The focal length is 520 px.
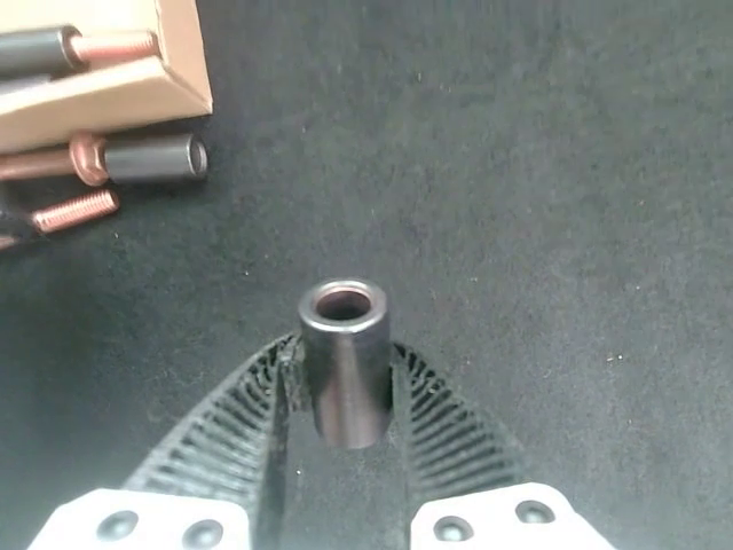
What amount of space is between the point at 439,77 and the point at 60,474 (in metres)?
0.23

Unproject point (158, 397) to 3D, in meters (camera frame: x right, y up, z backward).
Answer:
(-0.084, -0.054, -0.218)

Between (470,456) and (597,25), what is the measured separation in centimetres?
18.4

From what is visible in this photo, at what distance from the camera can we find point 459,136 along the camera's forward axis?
0.21 meters

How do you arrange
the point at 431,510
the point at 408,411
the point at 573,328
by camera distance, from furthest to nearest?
the point at 573,328, the point at 408,411, the point at 431,510

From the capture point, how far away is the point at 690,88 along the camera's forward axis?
198 mm

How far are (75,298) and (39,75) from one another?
0.09 metres

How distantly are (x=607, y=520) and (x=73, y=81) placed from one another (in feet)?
0.82

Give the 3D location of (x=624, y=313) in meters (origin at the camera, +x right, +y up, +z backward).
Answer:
(0.101, -0.017, -0.200)

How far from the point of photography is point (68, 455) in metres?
0.22

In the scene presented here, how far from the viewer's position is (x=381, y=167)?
21.0 cm

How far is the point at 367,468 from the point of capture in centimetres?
20.9

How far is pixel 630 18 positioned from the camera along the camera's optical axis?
201 mm

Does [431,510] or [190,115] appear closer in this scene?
[431,510]

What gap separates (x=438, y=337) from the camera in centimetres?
20.7

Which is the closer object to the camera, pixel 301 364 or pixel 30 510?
pixel 301 364

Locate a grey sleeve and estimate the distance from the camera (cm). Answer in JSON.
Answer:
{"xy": [344, 384], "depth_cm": 11.3}

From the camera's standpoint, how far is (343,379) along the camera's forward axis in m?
0.11
